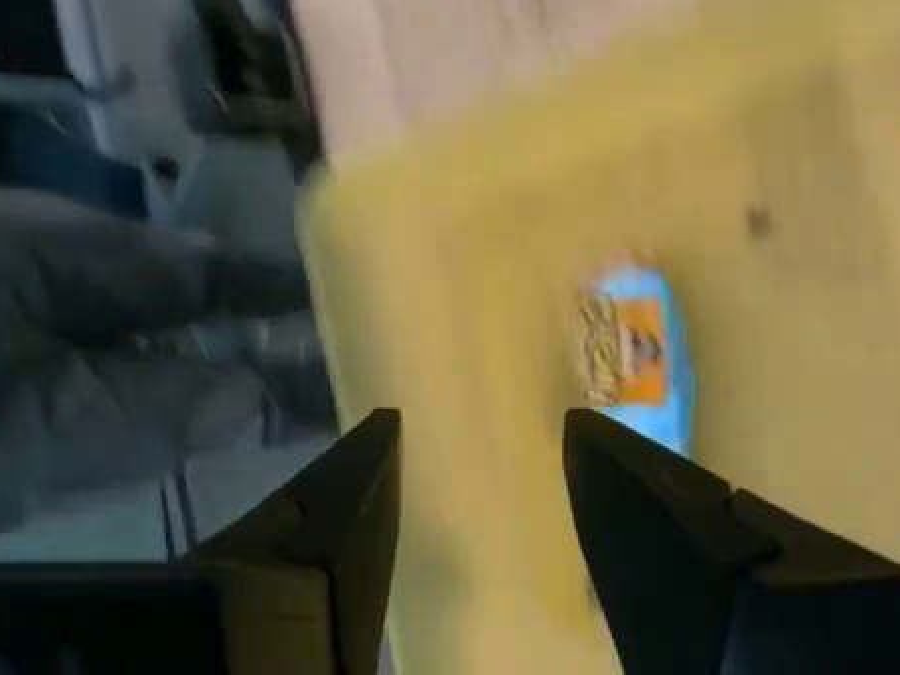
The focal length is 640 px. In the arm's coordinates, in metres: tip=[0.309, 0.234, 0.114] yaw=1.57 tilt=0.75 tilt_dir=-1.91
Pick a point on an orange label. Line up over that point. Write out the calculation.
Orange label: at (638, 310)
Where the gripper would land: (683, 357)
Error right in the picture: about -0.011 m
Error up in the picture: about 0.013 m
Picture right, in the arm's axes = (cos(yaw), sin(yaw)) = (cos(1.57), sin(1.57)) = (0.001, 1.000)
Picture up, in the arm's axes = (-sin(yaw), cos(yaw)) = (-1.000, 0.001)
Move = error right * picture right + error up * picture up = -0.011 * (0.001, 1.000) + 0.013 * (-1.000, 0.001) = (-0.013, -0.011) m
New position = tip + move = (0.309, 0.234) + (-0.013, -0.011) = (0.296, 0.223) m
Length of the move = sqrt((-0.013)^2 + (-0.011)^2) = 0.017 m
Lined up already (within 0.02 m)? 0.017 < 0.02, so yes
